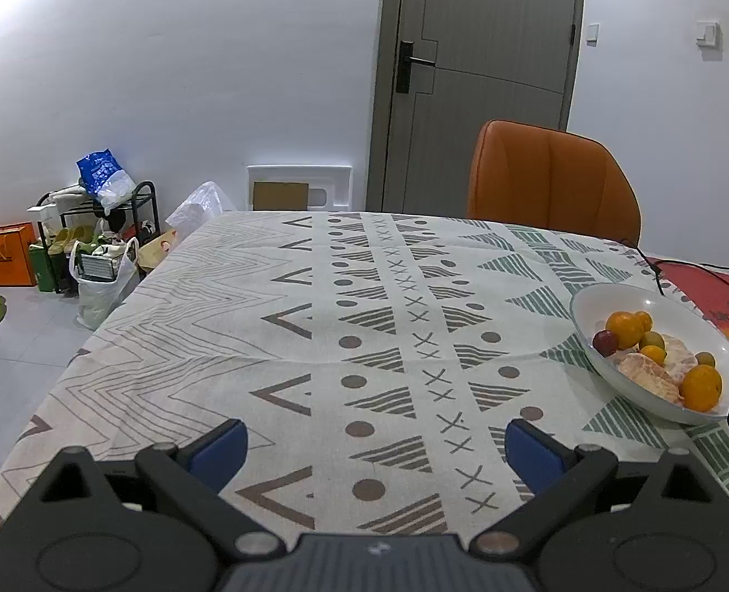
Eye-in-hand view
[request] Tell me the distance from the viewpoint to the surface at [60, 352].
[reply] 1.35 m
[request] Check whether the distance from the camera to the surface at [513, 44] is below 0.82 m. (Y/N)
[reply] N
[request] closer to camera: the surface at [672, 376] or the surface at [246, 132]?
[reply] the surface at [672, 376]
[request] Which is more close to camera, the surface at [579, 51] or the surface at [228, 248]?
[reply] the surface at [228, 248]
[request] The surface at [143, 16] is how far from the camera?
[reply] 1.32 m
